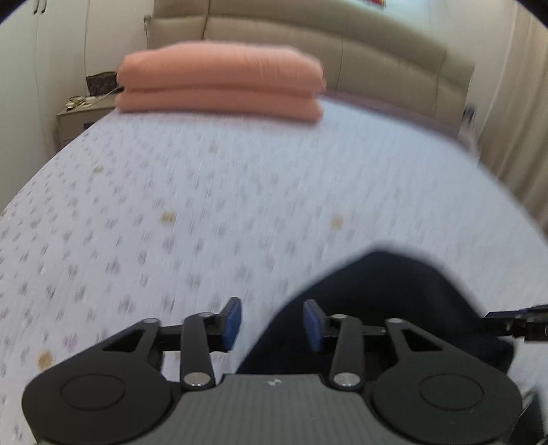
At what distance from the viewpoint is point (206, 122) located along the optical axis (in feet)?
1.724

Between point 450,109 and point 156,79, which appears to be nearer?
point 156,79

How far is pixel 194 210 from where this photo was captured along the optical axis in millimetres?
315

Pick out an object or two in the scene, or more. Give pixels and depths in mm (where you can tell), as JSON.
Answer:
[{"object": "patterned bedsheet", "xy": [206, 192], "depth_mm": 345}, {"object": "beige headboard", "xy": [377, 45], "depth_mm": 967}, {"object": "dark navy garment", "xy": [384, 305]}]

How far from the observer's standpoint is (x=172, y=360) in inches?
6.97

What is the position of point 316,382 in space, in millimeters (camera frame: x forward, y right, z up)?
(60, 12, -37)

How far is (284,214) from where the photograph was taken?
1.102 ft

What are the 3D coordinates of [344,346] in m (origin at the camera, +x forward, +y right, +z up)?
(0.078, 0.024, -0.034)

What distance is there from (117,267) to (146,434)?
23.4cm

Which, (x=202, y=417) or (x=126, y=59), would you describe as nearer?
(x=202, y=417)

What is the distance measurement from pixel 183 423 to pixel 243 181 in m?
0.355

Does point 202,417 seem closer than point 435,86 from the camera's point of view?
Yes

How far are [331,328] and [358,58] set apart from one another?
1.365 meters

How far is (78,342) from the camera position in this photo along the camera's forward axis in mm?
169

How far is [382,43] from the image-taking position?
3.148 feet

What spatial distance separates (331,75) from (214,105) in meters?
0.766

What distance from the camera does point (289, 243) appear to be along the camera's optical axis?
0.984 feet

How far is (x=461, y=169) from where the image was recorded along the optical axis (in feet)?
2.330
